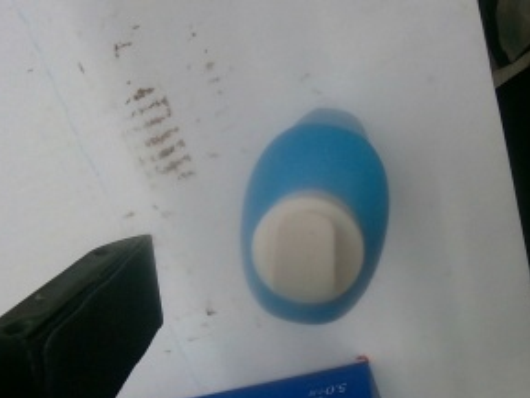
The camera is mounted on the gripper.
I'm curious how wide the white cap is. [cm]
3

